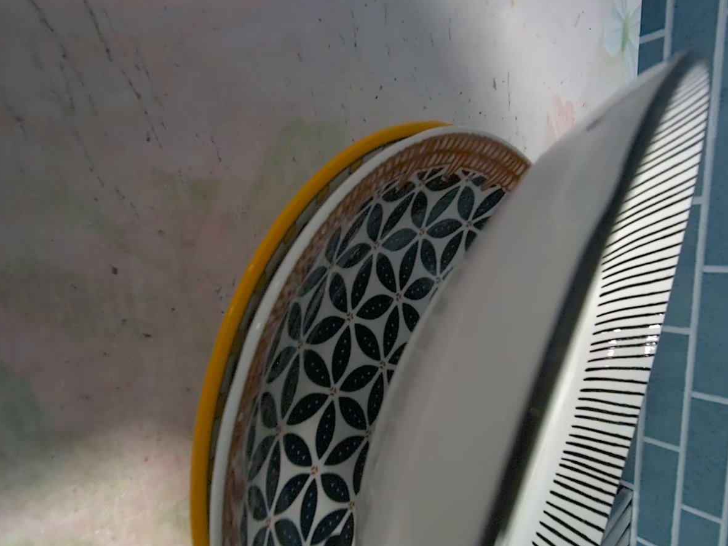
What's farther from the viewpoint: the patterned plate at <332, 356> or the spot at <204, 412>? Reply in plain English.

Looks like the patterned plate at <332, 356>.

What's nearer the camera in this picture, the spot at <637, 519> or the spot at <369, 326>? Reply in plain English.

Closer: the spot at <369, 326>

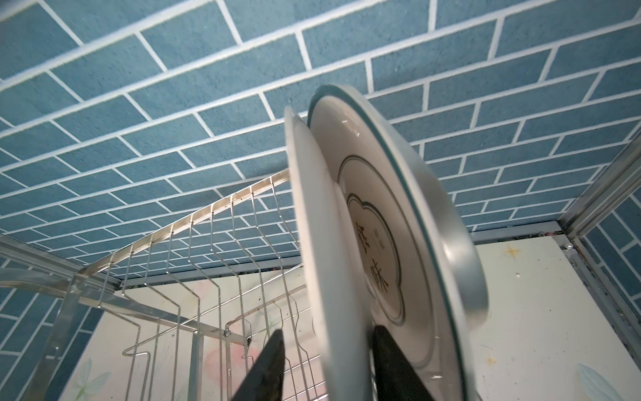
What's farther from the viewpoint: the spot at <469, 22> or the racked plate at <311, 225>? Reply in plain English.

Looks like the spot at <469, 22>.

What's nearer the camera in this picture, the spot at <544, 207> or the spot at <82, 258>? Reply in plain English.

Closer: the spot at <544, 207>

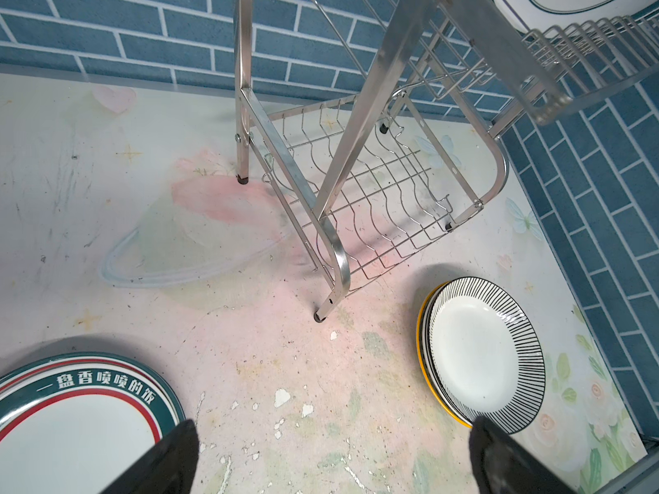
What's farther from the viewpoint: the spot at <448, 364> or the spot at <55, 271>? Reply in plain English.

Looks like the spot at <448, 364>.

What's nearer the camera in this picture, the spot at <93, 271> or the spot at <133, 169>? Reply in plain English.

Closer: the spot at <93, 271>

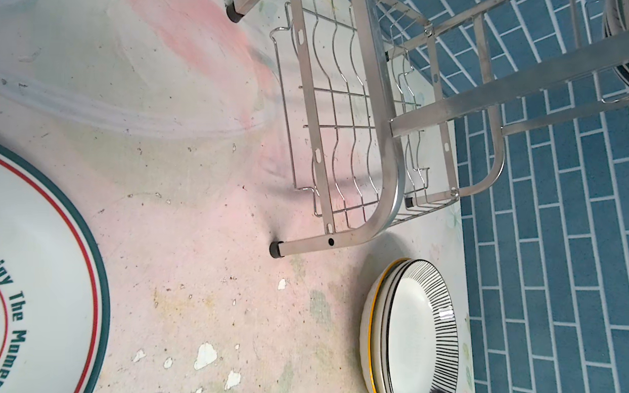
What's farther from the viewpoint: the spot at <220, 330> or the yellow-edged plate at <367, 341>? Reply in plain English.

Looks like the yellow-edged plate at <367, 341>.

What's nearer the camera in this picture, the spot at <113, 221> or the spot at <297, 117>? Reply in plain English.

Closer: the spot at <113, 221>

